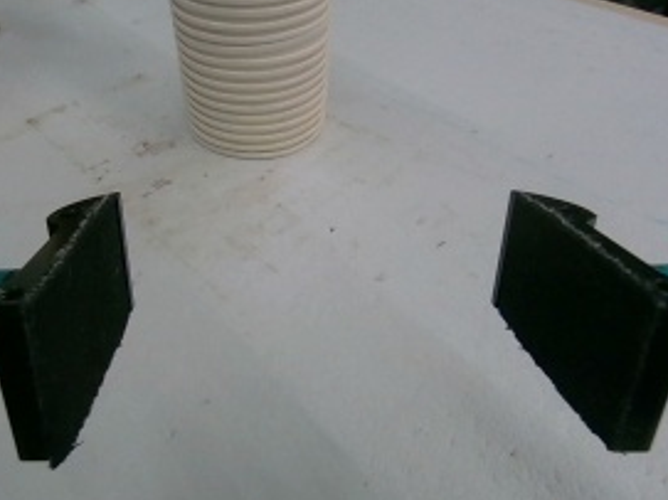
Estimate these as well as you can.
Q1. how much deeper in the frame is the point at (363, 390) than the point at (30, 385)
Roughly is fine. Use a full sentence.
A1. Along the viewing axis, the point at (363, 390) lies beyond the point at (30, 385) by 11 centimeters.

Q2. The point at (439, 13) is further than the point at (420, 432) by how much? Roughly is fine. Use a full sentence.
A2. The point at (439, 13) is more remote from the camera than the point at (420, 432) by 22 centimeters.

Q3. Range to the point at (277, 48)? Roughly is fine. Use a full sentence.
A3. From the viewpoint of this photo, the point at (277, 48) is 22 centimeters away.

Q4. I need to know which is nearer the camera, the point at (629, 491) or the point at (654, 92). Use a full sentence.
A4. Comparing how far the point at (629, 491) and the point at (654, 92) are from the camera, the nearer is the point at (629, 491).

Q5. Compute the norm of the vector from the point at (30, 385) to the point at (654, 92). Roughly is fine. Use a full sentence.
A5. Taking depth into account, the point at (30, 385) and the point at (654, 92) are 35 centimeters apart.

